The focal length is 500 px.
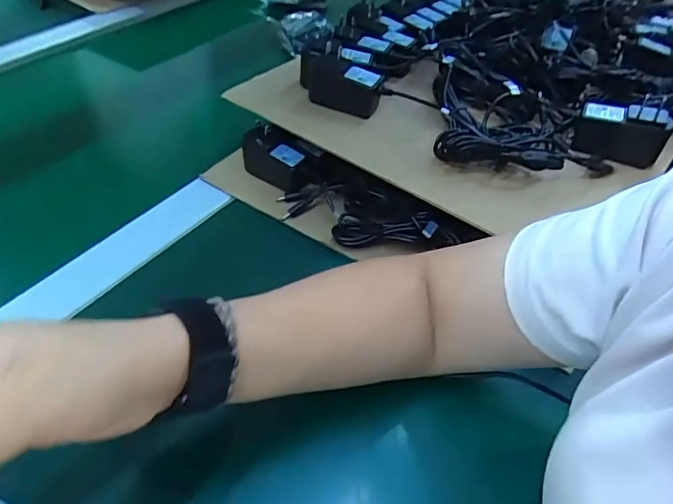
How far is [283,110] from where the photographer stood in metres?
0.508

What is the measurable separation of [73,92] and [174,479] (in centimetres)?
95.1

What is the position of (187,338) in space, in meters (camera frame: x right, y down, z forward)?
(-0.071, 0.041, 0.236)

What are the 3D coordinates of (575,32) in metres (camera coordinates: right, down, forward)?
(0.248, -0.229, 0.530)

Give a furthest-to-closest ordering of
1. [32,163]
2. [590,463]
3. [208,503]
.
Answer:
[32,163] > [208,503] > [590,463]

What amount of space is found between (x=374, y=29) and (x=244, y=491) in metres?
0.474

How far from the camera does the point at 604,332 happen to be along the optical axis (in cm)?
23.6

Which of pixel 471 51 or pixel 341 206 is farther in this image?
pixel 471 51

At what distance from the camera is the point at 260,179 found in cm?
51.8

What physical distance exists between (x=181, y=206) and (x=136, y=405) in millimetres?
317

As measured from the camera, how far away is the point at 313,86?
20.20 inches

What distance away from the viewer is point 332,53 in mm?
500

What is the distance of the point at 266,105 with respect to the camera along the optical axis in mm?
510

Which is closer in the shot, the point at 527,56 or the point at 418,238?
the point at 418,238

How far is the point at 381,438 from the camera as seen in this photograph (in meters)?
0.357

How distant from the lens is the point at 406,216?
0.457 metres

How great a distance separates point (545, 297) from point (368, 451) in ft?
0.575

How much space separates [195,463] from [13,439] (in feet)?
0.572

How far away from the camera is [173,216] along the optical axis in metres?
0.497

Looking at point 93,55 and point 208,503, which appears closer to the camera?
point 208,503

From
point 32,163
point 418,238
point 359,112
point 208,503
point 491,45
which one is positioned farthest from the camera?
point 32,163

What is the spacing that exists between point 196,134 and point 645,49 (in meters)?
0.919

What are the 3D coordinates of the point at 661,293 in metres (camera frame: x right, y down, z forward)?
(0.132, 0.017, 0.208)
